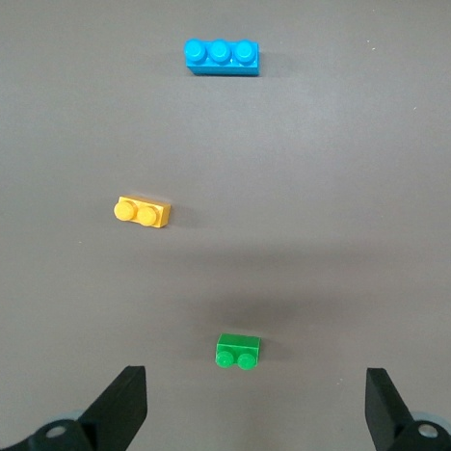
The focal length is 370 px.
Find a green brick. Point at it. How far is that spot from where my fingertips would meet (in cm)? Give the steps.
Where the fingertips would meet: at (258, 376), depth ≈ 16.4 cm
Green brick: at (237, 349), depth ≈ 55.4 cm
Ahead = object depth - fingertip depth = 55.4 - 16.4 = 39.0 cm
Right of the fingertips ≈ -5.5 cm
Down from the fingertips ≈ 10.7 cm
Total distance = √(ahead² + right² + down²) = √(39.0² + (-5.5)² + 10.7²) = 40.8 cm
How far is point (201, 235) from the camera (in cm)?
56.4
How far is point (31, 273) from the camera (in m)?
0.57
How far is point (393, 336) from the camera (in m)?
0.60
